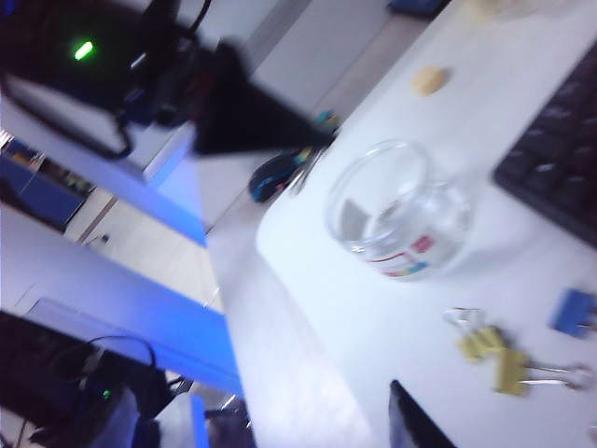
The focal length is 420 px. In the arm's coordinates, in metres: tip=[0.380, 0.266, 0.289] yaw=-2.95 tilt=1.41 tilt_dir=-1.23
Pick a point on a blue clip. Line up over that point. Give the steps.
Blue clip: at (573, 321)
Spot straight below the gripper: below the picture
Gap right in the picture ≈ 0.046 m
Gap up in the picture ≈ 0.097 m
Picture right, in the arm's axes = (cos(yaw), sin(yaw)) = (cos(-2.95), sin(-2.95)) = (-0.982, -0.190)
Picture up, in the arm's axes = (-sin(yaw), cos(yaw)) = (0.190, -0.982)
Move = gap right × picture right + gap up × picture up = 0.046 × (-0.982, -0.190) + 0.097 × (0.190, -0.982) = (-0.027, -0.104) m
Target = tip + move = (0.380, 0.266) + (-0.027, -0.104) = (0.353, 0.162) m
Distance to move = √((-0.027)² + (-0.104)²) = 0.107 m
Lined up before the move (within 0.02 m)? 0.107 ≥ 0.02, so no
